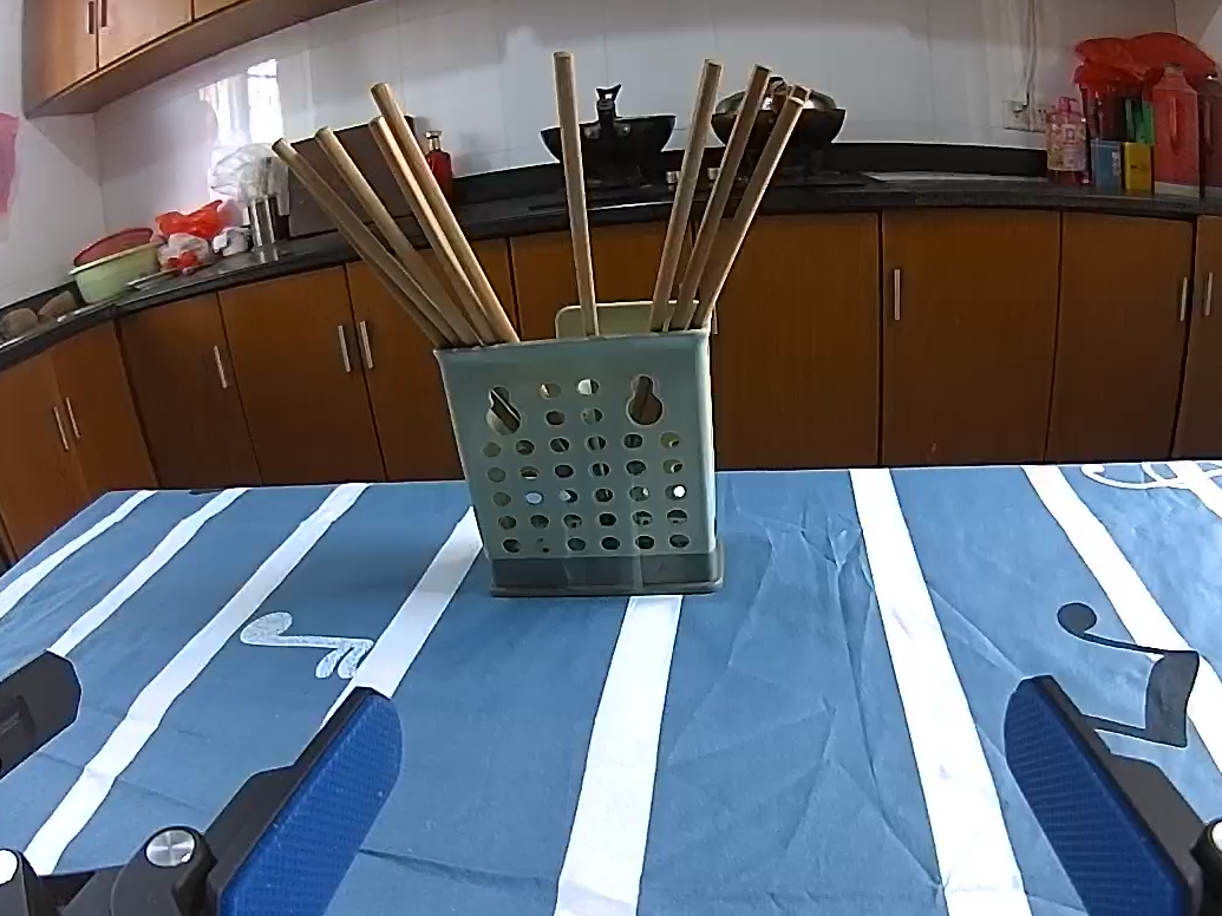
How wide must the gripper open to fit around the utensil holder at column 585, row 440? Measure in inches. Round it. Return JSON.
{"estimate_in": 5}
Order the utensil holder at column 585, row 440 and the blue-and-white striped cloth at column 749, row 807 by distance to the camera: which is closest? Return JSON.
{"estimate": "blue-and-white striped cloth"}
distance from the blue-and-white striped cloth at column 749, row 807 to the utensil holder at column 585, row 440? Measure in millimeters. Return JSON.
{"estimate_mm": 192}
